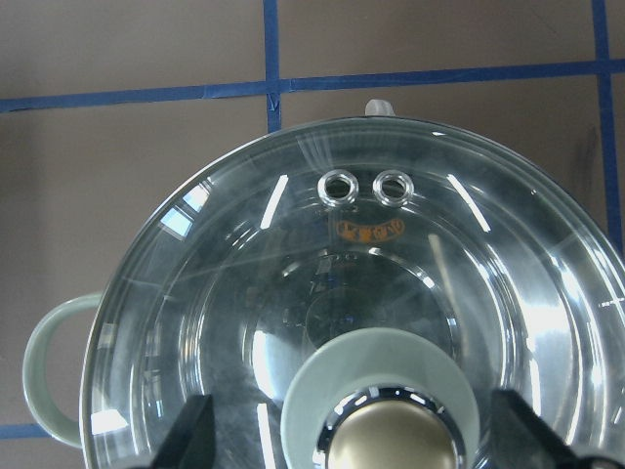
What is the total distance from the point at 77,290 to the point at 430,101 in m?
0.290

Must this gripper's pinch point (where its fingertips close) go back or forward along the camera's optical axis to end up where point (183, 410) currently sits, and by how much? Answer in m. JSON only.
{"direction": "back", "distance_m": 0.029}

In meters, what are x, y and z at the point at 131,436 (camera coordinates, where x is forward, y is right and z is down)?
(0.195, -0.081, 0.089)

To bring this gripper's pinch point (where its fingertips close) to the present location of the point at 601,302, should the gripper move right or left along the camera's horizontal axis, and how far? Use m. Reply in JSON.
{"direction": "right", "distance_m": 0.104}

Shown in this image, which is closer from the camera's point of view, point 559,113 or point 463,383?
point 463,383

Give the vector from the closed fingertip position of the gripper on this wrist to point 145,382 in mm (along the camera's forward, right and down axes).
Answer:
(41, -88, 7)

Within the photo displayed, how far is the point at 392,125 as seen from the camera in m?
0.191

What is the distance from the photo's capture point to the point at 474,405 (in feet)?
0.500

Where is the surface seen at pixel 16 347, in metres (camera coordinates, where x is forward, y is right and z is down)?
(0.327, -0.220, 0.084)

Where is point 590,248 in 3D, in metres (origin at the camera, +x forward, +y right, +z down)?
(0.180, 0.109, 0.007)

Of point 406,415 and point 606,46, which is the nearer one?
point 406,415

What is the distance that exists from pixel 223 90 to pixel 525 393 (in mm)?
272

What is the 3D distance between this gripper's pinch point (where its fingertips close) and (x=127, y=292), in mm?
104

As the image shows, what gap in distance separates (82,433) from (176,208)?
0.101 m

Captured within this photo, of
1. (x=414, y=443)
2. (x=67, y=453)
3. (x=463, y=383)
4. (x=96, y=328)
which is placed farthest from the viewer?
(x=67, y=453)

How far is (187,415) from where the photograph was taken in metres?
0.129

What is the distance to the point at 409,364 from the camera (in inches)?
5.44

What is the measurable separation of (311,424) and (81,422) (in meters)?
0.110

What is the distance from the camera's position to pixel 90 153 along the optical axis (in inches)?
12.96

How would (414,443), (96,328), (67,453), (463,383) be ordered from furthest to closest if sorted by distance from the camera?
(67,453) → (96,328) → (463,383) → (414,443)

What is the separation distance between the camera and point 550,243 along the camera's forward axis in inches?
7.45

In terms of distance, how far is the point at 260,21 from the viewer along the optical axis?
331 millimetres

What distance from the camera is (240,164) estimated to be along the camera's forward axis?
193mm

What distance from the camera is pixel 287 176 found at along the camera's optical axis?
201mm

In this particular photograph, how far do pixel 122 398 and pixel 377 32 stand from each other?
0.938ft

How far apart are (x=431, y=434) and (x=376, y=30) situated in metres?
0.287

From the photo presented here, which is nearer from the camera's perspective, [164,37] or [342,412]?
[342,412]
